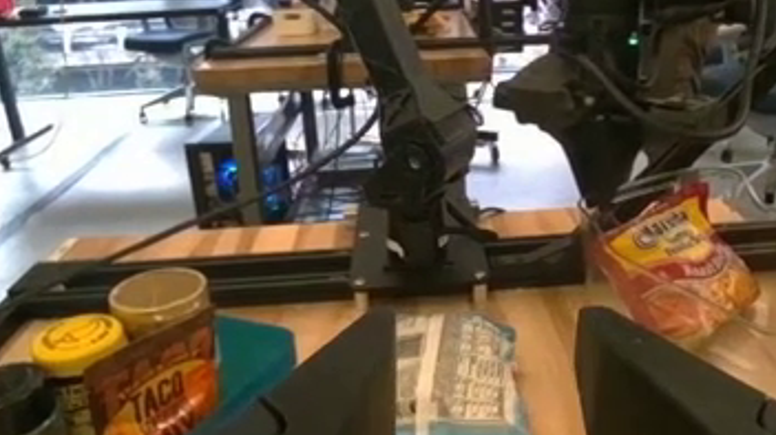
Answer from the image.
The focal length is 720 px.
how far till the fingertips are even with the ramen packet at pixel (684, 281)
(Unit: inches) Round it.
Roughly 15 inches.
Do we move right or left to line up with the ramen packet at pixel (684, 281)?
Right.
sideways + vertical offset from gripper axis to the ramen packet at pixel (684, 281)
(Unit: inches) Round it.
Right: 7 inches, down: 6 inches.
